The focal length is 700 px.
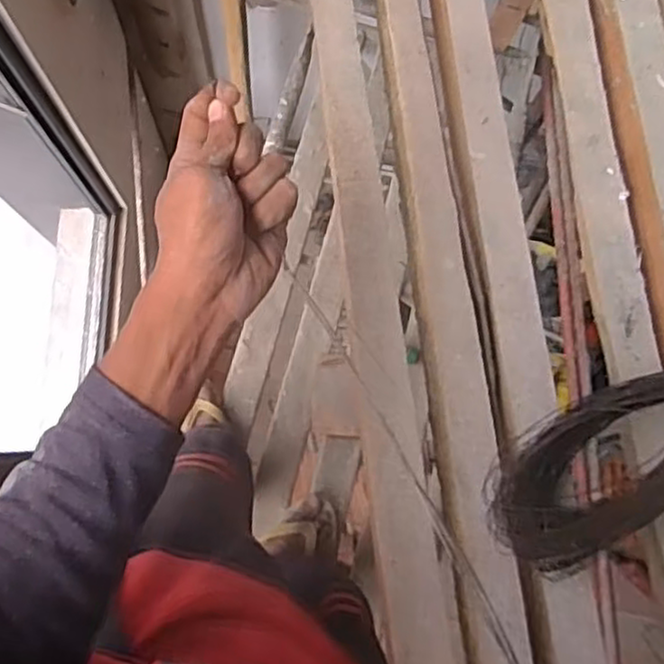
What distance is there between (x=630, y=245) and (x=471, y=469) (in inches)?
9.66

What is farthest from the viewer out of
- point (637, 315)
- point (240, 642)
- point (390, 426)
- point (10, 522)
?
point (637, 315)

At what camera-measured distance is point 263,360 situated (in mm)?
1425

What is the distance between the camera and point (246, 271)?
35.8 cm

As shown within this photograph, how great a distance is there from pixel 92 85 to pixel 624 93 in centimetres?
161.0

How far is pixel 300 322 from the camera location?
143.3cm

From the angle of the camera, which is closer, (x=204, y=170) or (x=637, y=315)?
(x=204, y=170)

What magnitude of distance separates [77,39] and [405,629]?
157.0 cm

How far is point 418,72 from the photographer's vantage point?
58.1 cm

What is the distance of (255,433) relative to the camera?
141.2cm

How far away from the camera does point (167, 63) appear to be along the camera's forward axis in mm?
2360

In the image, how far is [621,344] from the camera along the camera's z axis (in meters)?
0.613

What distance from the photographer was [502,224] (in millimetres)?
573

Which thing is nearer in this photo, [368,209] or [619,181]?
[368,209]

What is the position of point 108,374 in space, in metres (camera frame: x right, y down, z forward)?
(-0.113, 0.019, 0.349)

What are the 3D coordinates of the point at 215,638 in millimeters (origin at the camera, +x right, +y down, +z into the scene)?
(-76, 181, 472)

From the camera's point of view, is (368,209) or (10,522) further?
(368,209)

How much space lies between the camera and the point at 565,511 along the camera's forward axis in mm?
515

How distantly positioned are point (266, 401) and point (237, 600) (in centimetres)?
91.6

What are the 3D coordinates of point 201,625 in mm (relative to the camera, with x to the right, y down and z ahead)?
(-86, 178, 482)

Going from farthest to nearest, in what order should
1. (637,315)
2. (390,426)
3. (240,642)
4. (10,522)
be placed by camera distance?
(637,315) → (390,426) → (240,642) → (10,522)

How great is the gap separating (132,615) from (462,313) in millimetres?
311

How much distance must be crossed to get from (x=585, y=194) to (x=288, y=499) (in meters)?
0.927
